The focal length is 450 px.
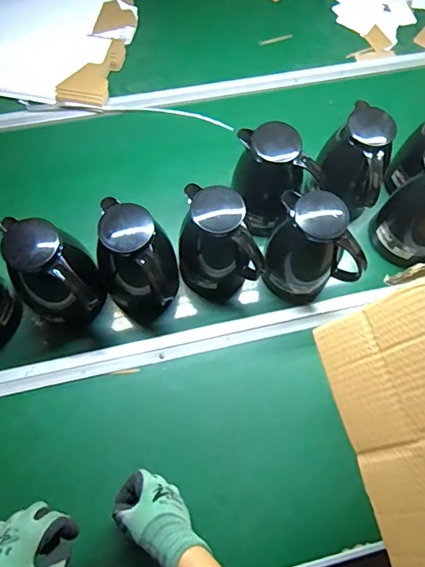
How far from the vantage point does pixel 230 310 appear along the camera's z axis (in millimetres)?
842

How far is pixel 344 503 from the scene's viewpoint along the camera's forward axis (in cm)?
71.6

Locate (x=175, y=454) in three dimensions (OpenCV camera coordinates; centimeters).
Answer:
(-5.7, 26.8, 75.5)

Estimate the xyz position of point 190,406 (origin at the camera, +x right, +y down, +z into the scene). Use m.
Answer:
(-0.035, 0.198, 0.770)

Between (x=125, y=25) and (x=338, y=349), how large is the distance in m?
0.91

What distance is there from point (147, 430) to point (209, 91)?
0.73m

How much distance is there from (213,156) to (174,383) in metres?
0.52

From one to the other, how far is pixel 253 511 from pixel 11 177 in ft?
2.77

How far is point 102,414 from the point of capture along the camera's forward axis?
756mm

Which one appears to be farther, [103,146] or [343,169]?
[103,146]

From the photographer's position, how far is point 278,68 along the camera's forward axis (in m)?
1.06

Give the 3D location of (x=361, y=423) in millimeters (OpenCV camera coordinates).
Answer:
(163, 150, 511)

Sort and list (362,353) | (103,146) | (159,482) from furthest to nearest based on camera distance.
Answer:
(103,146), (159,482), (362,353)

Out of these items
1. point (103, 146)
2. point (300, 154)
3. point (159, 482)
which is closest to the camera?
point (159, 482)

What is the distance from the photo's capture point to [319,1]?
1101 millimetres

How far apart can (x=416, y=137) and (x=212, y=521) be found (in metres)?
0.74

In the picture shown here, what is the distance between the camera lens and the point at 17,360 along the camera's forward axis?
818mm

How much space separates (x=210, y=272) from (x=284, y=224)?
14.4 centimetres

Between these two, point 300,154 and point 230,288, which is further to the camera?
point 230,288

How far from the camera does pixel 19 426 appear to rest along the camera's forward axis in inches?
29.61

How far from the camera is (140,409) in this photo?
0.76m

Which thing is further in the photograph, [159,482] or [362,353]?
[159,482]

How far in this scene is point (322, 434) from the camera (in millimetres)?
745
